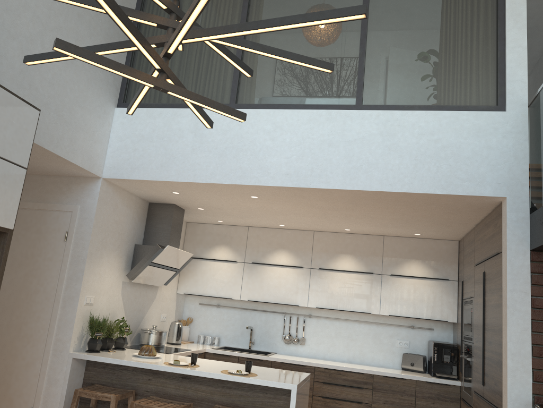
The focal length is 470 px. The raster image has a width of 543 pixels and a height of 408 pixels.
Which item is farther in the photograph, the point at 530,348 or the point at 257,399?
the point at 257,399

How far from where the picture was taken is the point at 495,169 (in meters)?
3.64

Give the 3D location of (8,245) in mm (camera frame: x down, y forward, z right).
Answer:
(251, 2868, -1603)

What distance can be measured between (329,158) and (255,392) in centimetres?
202

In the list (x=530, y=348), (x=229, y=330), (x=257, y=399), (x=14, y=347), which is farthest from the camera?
(x=229, y=330)

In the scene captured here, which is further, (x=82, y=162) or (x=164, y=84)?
(x=82, y=162)

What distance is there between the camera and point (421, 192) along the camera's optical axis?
146 inches

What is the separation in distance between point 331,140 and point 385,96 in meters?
0.60

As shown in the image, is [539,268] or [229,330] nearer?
[539,268]

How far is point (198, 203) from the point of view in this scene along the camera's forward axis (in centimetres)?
504

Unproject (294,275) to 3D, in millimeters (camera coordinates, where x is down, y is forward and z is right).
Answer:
(896, 5863, 281)

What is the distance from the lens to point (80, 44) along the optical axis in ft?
13.0

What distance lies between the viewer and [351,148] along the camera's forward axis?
12.9 feet

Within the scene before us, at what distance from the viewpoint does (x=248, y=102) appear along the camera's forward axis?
4.27 metres

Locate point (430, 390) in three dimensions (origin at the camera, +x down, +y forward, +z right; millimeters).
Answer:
(1985, 5007, 1691)

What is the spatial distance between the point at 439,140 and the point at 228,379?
2.53 meters

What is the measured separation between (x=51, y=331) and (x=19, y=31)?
2449 millimetres

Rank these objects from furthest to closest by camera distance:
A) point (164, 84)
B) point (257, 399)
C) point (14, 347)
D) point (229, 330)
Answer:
point (229, 330)
point (14, 347)
point (257, 399)
point (164, 84)

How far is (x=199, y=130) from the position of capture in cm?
425

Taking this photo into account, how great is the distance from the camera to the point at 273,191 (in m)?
4.17

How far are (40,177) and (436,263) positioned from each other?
4397 millimetres

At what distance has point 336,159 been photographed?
155 inches

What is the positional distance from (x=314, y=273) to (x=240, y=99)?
250 centimetres
